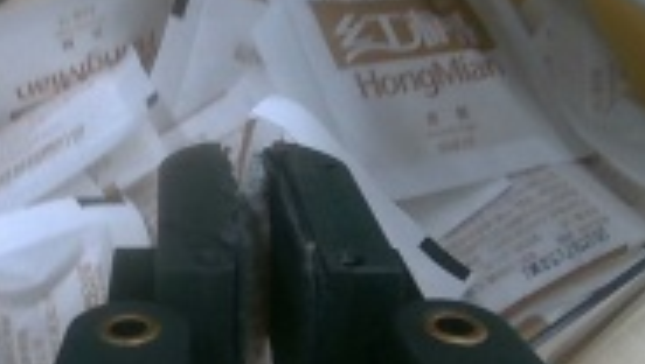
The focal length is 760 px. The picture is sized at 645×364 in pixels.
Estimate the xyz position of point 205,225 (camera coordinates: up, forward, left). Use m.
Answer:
(-0.005, 0.085, 0.013)

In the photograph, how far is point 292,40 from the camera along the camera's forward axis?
159 millimetres

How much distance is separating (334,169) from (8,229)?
6.3cm

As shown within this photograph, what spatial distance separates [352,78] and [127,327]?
97 millimetres

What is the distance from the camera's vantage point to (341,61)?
159mm

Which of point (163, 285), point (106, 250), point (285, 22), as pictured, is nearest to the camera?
point (163, 285)

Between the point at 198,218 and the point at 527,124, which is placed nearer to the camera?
the point at 198,218

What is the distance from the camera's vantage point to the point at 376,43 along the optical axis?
0.541ft

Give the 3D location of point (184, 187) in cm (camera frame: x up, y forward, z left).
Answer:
(-0.1, 9.4, 1.7)

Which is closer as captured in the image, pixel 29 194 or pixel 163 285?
pixel 163 285

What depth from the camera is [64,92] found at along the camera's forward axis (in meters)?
0.169

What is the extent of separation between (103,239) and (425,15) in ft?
0.290

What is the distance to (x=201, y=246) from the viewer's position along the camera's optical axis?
0.266 feet

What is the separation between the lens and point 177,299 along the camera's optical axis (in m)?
0.077

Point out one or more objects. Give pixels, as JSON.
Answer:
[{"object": "white sachet", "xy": [310, 120]}]

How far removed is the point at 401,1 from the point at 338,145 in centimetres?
4.6

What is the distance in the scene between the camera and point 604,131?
178 mm

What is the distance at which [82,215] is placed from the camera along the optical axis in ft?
0.443
